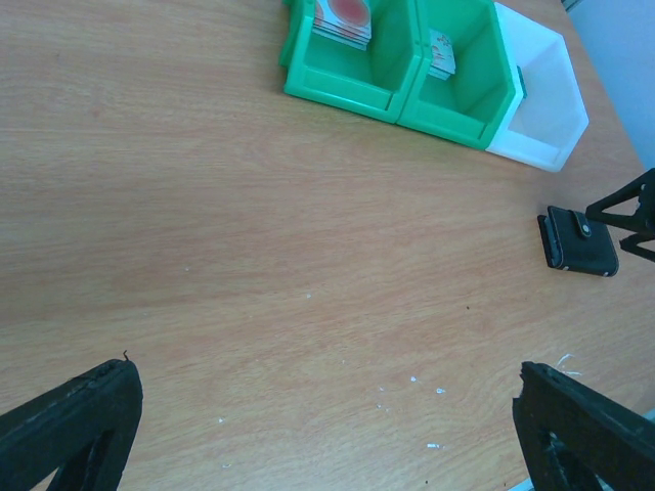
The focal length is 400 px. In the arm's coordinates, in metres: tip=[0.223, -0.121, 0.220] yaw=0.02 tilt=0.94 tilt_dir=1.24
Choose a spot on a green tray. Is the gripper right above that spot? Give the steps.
Green tray: at (396, 53)
Where the gripper would land: (196, 403)
Offset right in the picture ~ 0.143 m
Offset up in the picture ~ 0.330 m
Picture right, in the arm's axes = (cos(yaw), sin(yaw)) = (cos(0.02), sin(0.02)) = (1.000, 0.020)
Picture up, in the arm's axes = (-sin(yaw), cos(yaw)) = (-0.020, 1.000)
Move = offset right * picture right + offset up * picture up = 0.143 * (1.000, 0.020) + 0.330 * (-0.020, 1.000) = (0.136, 0.333) m
Target = tip + move = (0.223, -0.121) + (0.136, 0.333) = (0.359, 0.212) m
Distance to move = sqrt(0.136**2 + 0.333**2) = 0.360 m
Lined up (within 0.02 m)? 0.360 >= 0.02, so no
